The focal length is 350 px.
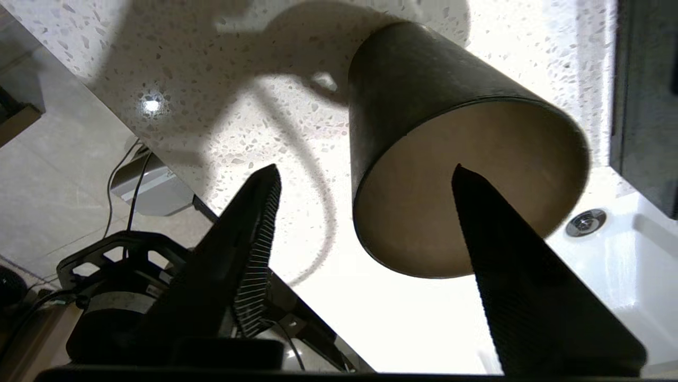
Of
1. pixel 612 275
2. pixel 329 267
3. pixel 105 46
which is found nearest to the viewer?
pixel 105 46

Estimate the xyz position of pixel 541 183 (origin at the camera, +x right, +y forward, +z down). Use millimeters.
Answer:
(81, 137, -5)

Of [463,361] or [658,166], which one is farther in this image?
[463,361]

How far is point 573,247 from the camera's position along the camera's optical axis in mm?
575

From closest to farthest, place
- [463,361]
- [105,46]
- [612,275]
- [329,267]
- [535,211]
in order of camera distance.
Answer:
[535,211] < [105,46] < [329,267] < [463,361] < [612,275]

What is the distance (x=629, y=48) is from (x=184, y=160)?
27.2 centimetres

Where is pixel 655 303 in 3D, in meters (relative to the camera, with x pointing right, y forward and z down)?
(0.526, 0.572, 0.178)

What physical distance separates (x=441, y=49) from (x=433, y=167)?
5.7 centimetres

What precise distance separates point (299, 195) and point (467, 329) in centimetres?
29.4

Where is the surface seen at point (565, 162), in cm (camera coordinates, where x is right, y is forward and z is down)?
(8.1, 12.3, -1.2)

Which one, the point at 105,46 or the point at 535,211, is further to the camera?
the point at 105,46

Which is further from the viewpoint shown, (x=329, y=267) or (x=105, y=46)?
(x=329, y=267)

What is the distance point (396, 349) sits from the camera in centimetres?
42.9

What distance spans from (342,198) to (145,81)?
14.6 cm

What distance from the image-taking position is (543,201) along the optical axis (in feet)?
0.45

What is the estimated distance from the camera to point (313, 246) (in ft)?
0.96

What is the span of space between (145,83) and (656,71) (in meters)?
0.28

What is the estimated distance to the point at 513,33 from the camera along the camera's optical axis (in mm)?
195

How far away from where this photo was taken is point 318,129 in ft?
0.73

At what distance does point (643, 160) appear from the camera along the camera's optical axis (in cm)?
22.4

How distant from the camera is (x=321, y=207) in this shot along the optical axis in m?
0.27

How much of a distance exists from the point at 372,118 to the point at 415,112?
0.02 meters

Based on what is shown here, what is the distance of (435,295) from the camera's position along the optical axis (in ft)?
1.18
